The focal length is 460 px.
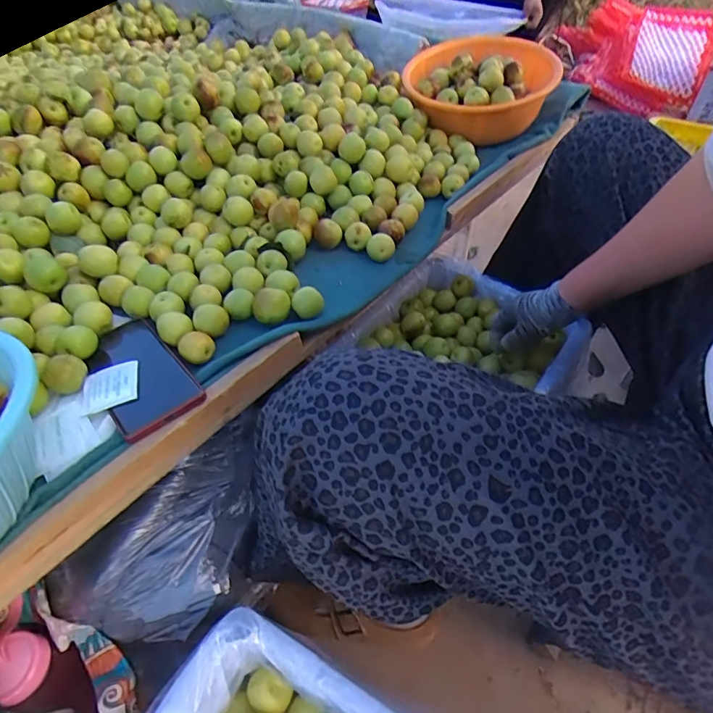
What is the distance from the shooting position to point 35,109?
24.25 inches

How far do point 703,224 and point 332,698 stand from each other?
52.1cm

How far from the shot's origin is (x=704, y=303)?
1.560ft

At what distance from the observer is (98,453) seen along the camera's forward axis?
384 millimetres

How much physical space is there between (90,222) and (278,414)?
0.467 metres

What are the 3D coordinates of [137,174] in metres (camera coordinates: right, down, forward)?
(-0.289, -0.239, 0.606)

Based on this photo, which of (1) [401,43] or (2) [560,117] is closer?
(2) [560,117]

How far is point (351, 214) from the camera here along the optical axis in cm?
62.8

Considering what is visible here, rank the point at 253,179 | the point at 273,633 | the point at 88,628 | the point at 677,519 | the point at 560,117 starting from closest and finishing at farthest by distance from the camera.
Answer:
the point at 677,519, the point at 273,633, the point at 88,628, the point at 253,179, the point at 560,117

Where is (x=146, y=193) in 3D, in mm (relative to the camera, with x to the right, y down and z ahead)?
(-283, -220, 619)

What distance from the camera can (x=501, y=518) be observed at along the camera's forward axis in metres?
0.263

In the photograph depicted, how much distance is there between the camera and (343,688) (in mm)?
384

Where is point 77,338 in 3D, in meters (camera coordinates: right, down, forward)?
(-0.276, -0.018, 0.453)

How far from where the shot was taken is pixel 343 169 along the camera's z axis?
2.172 feet

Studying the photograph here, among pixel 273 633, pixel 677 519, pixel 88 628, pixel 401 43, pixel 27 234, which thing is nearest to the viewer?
pixel 677 519

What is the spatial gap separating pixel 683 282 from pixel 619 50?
6.682 ft

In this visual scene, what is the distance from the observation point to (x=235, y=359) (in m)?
0.454

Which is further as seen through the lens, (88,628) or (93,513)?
(88,628)

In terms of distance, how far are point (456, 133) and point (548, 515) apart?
2.317ft

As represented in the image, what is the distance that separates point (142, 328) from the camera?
20.46 inches

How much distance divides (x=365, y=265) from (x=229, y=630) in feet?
1.385

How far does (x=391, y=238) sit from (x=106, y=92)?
48.1 cm

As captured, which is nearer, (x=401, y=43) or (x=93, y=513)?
(x=93, y=513)
